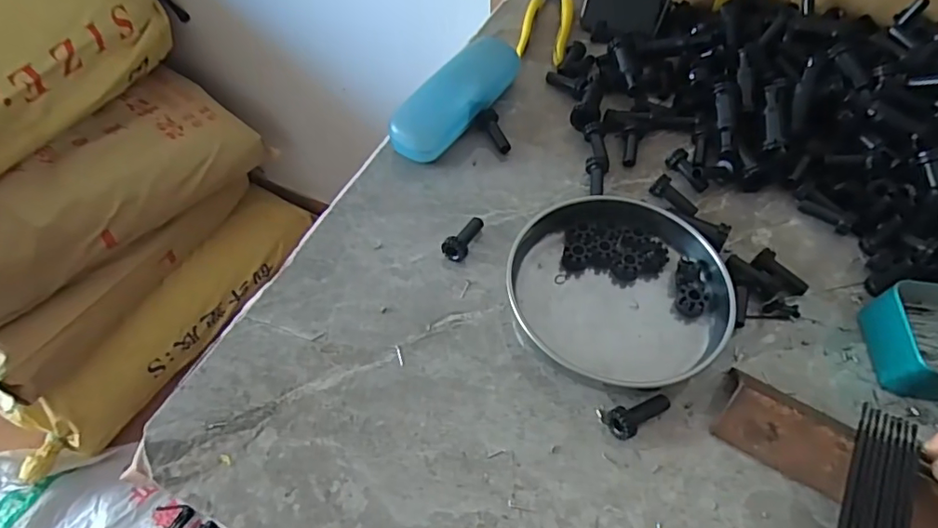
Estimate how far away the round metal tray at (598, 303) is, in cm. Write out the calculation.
Edge pixels: (506, 293), (734, 293)
True size ≈ 15.1 cm
Apparent size = 734 − 506 = 228 px
Focal length ≈ 540 px
Distance from the camera = focal length × true size / apparent size = 540 × 15.1 / 228 = 35.8 cm
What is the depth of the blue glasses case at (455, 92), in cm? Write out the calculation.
Edge pixels: (398, 152), (509, 44)
True size ≈ 13.0 cm
Apparent size = √((509 − 398)² + (152 − 44)²) = 155 px
Distance from the camera = focal length × true size / apparent size = 540 × 13.0 / 155 = 45.3 cm
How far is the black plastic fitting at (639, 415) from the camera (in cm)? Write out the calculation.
Edge pixels: (609, 429), (669, 399)
True size ≈ 3.9 cm
Apparent size = √((669 − 609)² + (429 − 399)²) = 67 px
Distance from the camera = focal length × true size / apparent size = 540 × 3.9 / 67 = 31.4 cm
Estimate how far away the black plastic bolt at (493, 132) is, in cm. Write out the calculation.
Edge pixels: (485, 109), (503, 154)
True size ≈ 4.0 cm
Apparent size = √((503 − 485)² + (154 − 109)²) = 48 px
Distance from the camera = focal length × true size / apparent size = 540 × 4.0 / 48 = 45.0 cm
